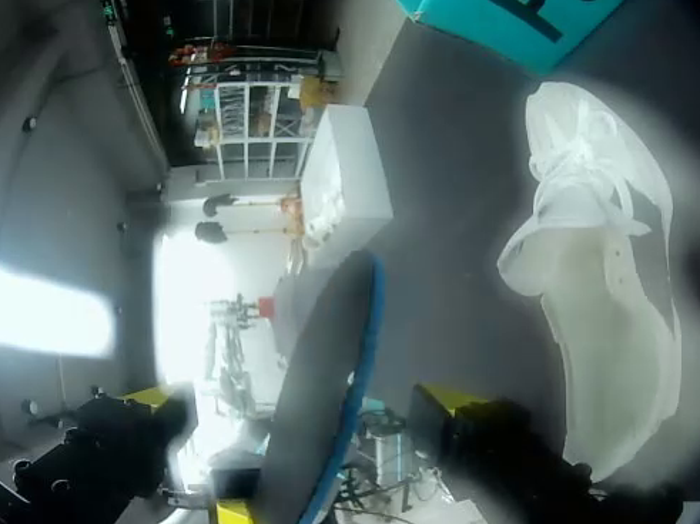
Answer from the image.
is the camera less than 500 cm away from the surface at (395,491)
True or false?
True.

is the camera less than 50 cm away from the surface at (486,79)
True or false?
True.

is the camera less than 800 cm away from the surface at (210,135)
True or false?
True.

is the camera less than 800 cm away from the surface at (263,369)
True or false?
True.

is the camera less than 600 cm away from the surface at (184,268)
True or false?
True.

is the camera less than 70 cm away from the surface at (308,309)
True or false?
False.

